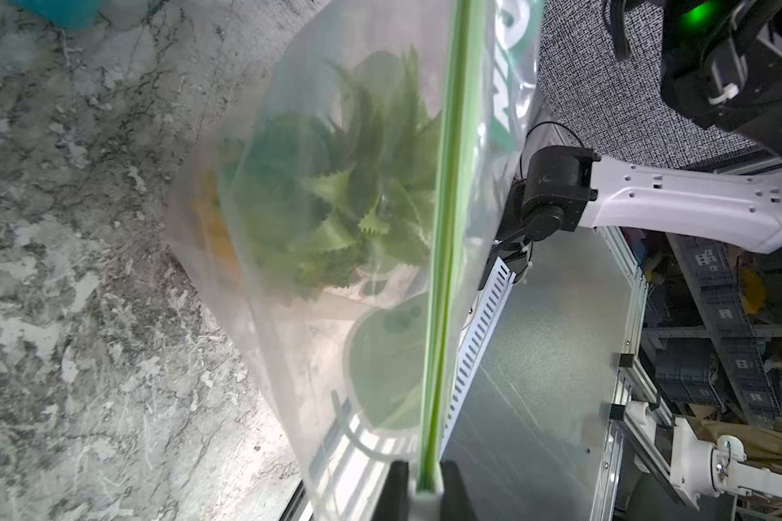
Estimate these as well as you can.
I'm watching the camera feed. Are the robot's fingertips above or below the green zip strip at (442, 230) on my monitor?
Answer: The robot's fingertips appear below the green zip strip at (442, 230) in the picture.
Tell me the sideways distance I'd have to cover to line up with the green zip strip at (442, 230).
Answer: Approximately 0.2 inches right.
